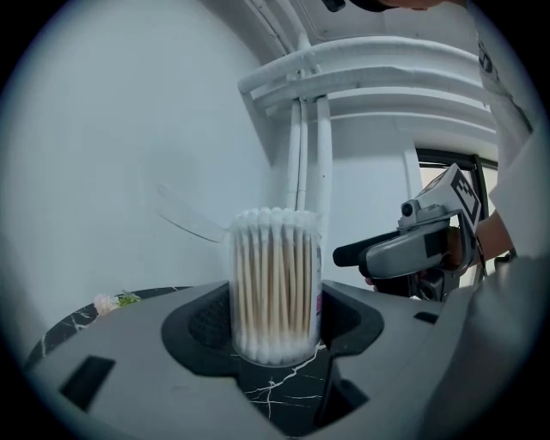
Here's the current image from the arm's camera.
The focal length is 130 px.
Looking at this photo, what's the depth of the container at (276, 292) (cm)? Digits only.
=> 6.5
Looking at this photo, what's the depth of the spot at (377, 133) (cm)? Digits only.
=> 71.9
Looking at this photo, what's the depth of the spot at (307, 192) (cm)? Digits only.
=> 76.1
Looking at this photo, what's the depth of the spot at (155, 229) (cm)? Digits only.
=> 42.1
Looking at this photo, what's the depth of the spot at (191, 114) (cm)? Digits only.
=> 48.2
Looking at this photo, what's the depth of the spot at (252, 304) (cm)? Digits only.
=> 6.6
